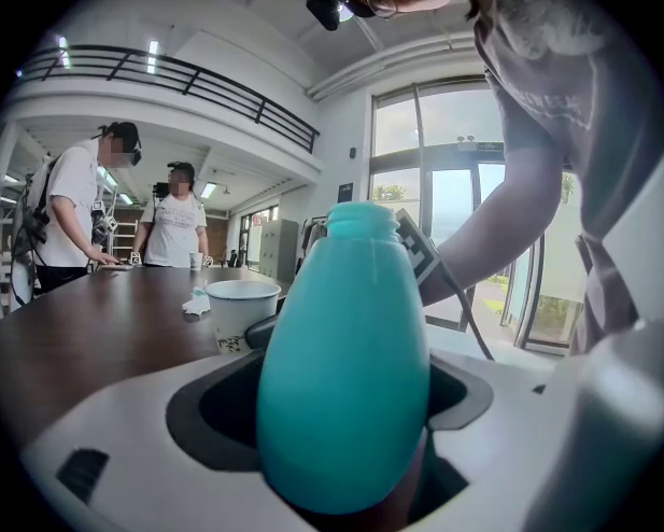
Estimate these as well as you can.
Q1. How far away does the container at pixel (341, 368) sit from the point where this was shot?
A1. Approx. 0.06 m

Q2. Relative to the camera, is the point at (276, 227) farther off than the point at (242, 157)? (yes/no)
A2. Yes

Q3. Where along the depth axis is the point at (349, 283), counting from the camera?
A3. Approx. 0.07 m

